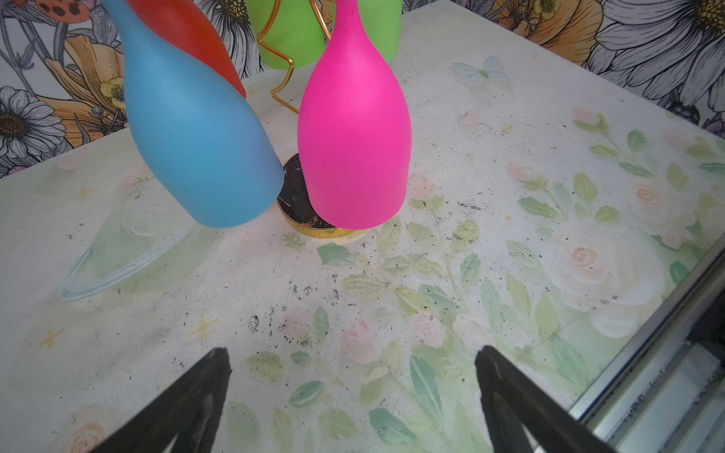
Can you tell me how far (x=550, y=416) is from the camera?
6.3cm

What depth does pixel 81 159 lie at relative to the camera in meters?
0.45

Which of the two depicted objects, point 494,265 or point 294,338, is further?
point 494,265

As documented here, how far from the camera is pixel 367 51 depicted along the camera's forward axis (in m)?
0.12

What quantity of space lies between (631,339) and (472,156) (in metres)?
0.28

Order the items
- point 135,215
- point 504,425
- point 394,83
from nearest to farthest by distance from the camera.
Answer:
point 504,425, point 394,83, point 135,215

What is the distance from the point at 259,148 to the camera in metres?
0.18

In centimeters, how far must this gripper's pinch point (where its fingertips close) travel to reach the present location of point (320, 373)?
21.1

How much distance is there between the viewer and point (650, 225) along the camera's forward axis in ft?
1.11

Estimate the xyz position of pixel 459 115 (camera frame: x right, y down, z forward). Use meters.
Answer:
(0.192, -0.174, 0.461)

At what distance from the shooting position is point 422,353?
0.28m

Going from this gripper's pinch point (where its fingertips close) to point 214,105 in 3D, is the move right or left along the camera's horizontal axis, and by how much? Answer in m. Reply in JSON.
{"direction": "left", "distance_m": 0.081}

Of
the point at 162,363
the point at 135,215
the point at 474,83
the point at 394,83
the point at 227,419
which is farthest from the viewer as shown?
the point at 474,83

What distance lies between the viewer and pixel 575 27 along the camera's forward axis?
1.818ft

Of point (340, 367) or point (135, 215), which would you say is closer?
point (340, 367)

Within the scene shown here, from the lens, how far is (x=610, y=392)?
0.26 meters

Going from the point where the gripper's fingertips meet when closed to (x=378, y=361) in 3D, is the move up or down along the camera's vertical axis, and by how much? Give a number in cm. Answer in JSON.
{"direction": "down", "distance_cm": 9.4}

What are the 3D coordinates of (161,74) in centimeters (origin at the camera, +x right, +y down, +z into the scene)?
(-10.1, -7.0, 13.4)

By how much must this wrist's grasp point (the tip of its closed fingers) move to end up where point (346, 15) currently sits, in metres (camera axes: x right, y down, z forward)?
(-0.002, -0.136, 0.020)

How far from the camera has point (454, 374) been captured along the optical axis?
0.27 m

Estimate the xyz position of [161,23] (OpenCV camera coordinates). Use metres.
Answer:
(-0.152, -0.145, 0.202)

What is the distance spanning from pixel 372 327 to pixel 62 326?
1.238ft

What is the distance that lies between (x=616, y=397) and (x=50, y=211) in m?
0.77

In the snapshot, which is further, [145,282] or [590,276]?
[145,282]

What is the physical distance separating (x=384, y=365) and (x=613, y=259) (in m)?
0.31

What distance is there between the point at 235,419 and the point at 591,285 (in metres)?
0.42

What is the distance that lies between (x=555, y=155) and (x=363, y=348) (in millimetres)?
403
